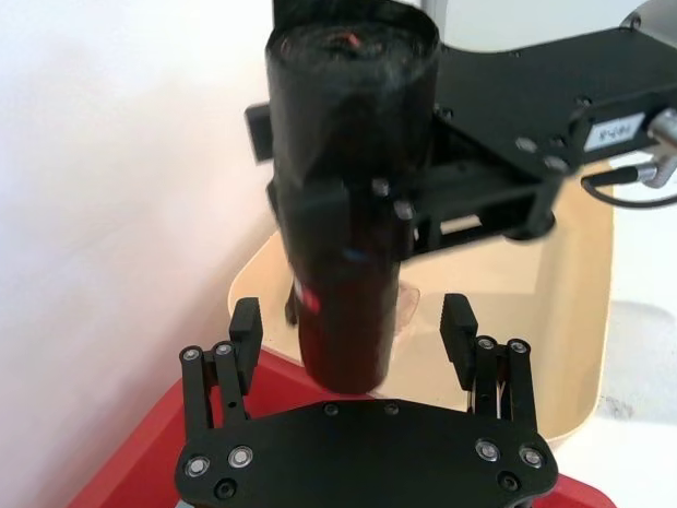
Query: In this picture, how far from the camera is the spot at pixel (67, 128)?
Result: 0.201 meters
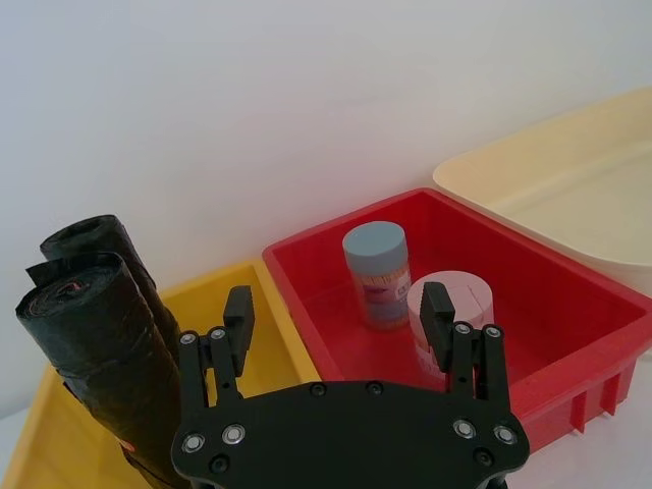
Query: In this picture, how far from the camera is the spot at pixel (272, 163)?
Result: 0.379 meters
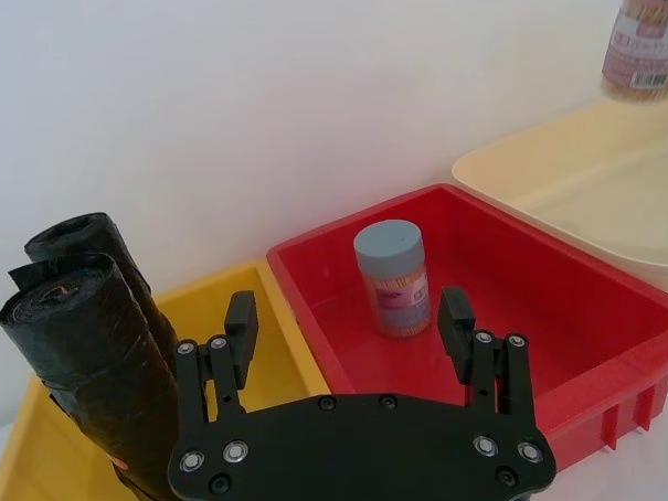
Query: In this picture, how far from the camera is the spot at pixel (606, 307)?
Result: 0.255 meters
